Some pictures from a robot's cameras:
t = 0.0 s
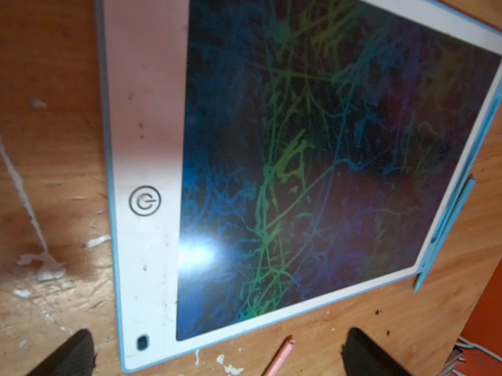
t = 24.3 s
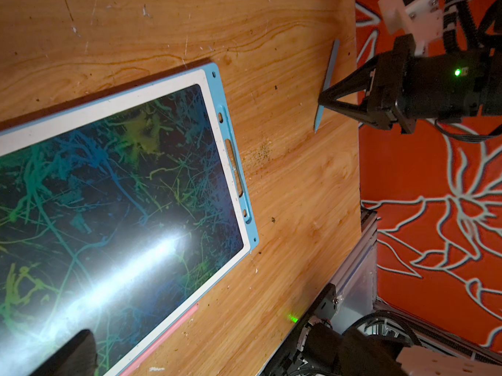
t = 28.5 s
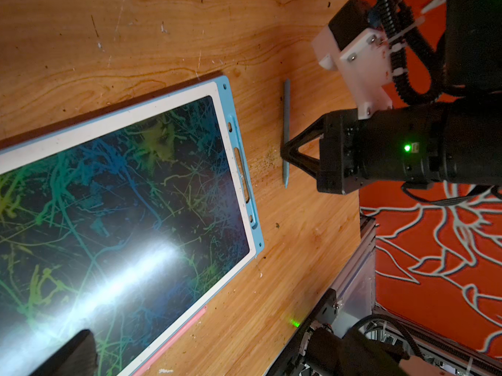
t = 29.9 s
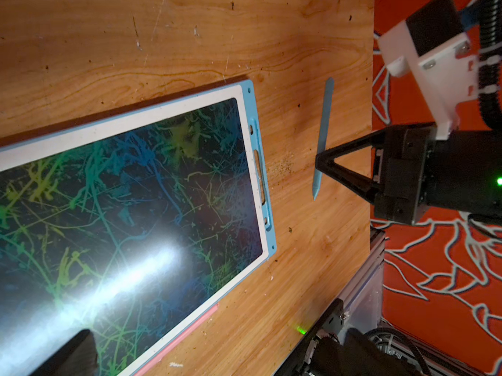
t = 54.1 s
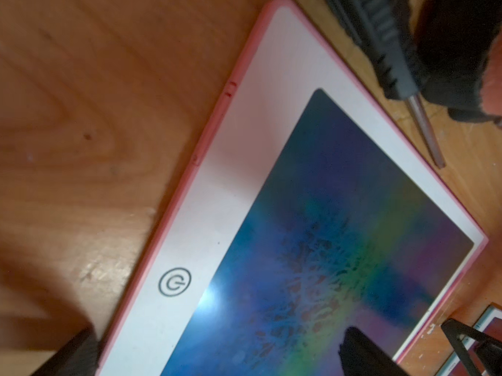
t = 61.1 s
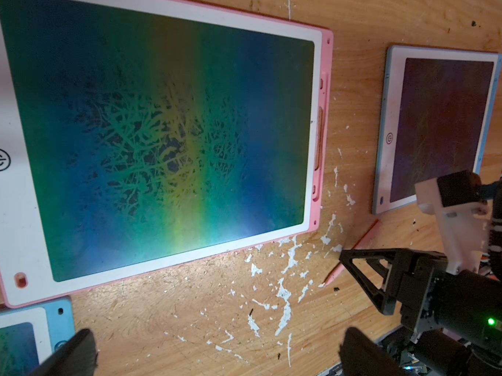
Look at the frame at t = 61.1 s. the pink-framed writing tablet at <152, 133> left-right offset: 4.8 cm to the left
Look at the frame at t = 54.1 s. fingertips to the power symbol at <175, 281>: 2.7 cm
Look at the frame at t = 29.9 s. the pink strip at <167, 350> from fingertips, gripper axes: 4.7 cm to the left; 13.4 cm down; 8.6 cm forward
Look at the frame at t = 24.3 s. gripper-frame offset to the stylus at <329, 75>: 15.4 cm to the right; 8.0 cm up; 31.5 cm forward
